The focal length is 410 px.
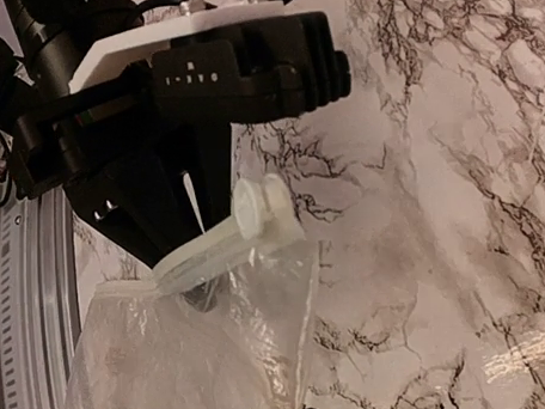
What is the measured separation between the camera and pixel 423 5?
26.5 centimetres

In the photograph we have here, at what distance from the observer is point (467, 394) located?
0.168 metres

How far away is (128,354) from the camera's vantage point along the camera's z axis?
0.824 feet

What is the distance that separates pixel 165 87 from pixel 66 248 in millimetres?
284

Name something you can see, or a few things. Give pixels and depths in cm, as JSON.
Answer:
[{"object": "zipper strip", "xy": [204, 255], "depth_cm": 15.9}]

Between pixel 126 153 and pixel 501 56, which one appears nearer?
pixel 126 153

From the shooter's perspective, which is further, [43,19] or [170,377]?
[170,377]

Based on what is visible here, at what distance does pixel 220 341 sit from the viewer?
22.1 cm

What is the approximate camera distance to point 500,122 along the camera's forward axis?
0.690 ft

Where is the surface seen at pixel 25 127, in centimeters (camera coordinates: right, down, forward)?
(-8.4, -2.7, 12.1)

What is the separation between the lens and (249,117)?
0.303 feet

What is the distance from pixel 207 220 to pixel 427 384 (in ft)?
0.430

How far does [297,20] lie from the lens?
0.088 metres

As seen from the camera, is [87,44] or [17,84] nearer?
[87,44]

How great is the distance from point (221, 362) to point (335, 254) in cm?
8.8

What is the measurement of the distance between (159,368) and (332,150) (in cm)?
17.3

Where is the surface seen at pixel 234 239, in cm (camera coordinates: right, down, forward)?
(-1.4, 1.3, 15.4)

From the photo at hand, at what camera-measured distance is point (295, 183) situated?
10.05 inches
